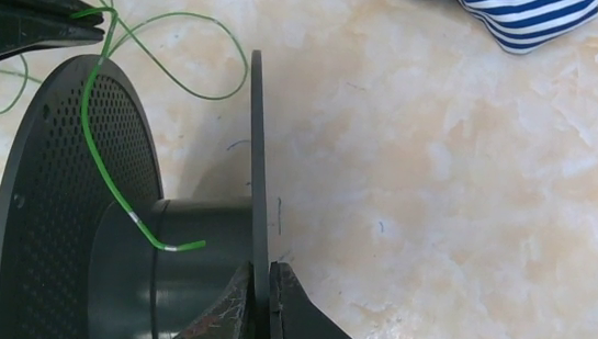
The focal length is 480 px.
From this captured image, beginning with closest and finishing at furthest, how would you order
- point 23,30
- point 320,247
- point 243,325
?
point 243,325 < point 23,30 < point 320,247

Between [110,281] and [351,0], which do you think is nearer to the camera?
[110,281]

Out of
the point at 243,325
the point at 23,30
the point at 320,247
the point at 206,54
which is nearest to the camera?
the point at 243,325

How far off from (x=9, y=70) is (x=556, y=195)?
0.382 metres

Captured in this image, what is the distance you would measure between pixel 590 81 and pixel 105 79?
0.979 feet

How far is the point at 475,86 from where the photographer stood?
32.1 centimetres

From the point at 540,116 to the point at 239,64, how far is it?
201 mm

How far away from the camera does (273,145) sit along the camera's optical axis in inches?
12.53

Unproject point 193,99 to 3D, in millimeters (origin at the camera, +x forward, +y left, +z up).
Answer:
(326, 72, 47)

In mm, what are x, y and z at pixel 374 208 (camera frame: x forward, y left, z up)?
(309, -49, -26)

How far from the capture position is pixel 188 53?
0.331 metres

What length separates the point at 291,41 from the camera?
330 mm

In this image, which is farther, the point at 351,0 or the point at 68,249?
the point at 351,0

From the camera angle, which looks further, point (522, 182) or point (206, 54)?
point (206, 54)

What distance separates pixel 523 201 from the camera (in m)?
0.307

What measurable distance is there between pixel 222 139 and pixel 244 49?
6.4 cm

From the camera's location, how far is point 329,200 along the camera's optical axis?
1.021 ft

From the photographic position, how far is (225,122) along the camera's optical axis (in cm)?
32.2

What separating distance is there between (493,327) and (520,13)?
19.3 centimetres

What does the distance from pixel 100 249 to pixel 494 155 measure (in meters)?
0.250

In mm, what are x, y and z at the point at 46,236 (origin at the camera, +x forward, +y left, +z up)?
(138, 76, -20)

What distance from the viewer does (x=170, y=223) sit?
0.176 metres

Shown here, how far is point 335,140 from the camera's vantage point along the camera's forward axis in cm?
31.8
